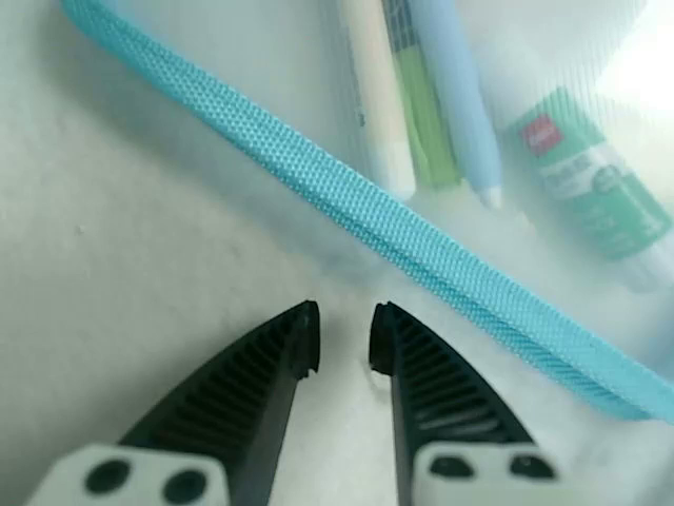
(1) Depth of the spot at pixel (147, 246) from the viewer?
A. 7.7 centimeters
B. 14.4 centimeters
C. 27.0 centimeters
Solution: B
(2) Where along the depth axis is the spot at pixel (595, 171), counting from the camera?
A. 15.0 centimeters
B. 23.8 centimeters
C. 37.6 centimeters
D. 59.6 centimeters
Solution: A
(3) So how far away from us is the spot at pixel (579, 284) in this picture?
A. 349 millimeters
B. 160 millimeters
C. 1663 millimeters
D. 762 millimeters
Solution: B
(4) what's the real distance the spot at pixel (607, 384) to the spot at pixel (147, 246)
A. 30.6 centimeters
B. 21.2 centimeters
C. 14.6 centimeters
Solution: C
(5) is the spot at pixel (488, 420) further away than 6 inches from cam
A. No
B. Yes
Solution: A
